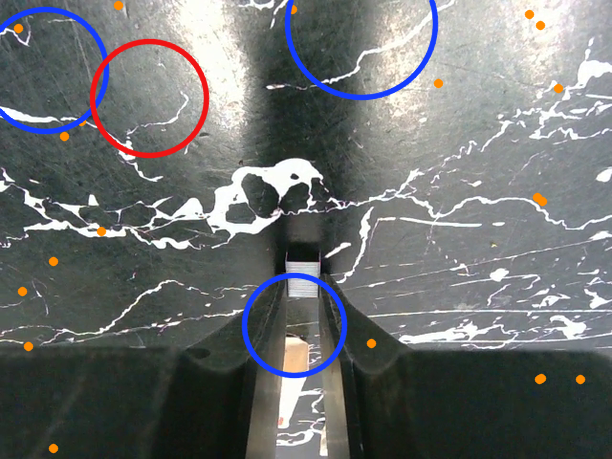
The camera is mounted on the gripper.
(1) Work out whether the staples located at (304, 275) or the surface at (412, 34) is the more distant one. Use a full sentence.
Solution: Between the staples located at (304, 275) and the surface at (412, 34), the more distant from the lens is the staples located at (304, 275).
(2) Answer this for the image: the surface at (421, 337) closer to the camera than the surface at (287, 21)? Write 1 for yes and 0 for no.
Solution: 0
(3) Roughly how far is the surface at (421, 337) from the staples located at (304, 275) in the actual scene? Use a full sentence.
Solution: The direct distance between the surface at (421, 337) and the staples located at (304, 275) works out to 7 cm.
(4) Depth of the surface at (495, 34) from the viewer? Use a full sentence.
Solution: From the viewpoint of this photo, the surface at (495, 34) is 9 cm away.
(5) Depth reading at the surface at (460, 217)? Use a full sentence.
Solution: Along the camera's viewing axis, the surface at (460, 217) is 13 cm out.
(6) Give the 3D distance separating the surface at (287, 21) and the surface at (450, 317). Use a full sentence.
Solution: distance from the surface at (287, 21) to the surface at (450, 317) is roughly 13 cm
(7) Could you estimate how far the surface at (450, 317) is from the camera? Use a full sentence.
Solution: The surface at (450, 317) is at a depth of 16 cm.
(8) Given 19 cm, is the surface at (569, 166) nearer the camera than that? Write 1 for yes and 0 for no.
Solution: 1
